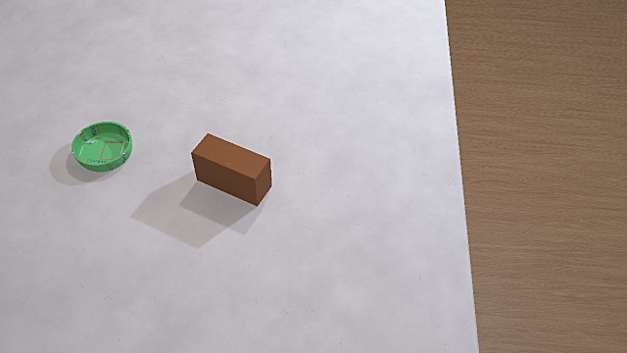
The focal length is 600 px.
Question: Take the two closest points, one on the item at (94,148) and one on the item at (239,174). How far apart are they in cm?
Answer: 9.8

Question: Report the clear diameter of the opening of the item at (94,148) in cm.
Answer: 7.1

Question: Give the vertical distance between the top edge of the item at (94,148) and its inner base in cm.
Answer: 1.7

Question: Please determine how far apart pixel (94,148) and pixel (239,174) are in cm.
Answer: 22.5

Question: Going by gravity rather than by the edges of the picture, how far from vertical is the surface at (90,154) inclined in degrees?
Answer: 90

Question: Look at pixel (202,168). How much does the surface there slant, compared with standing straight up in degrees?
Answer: 0

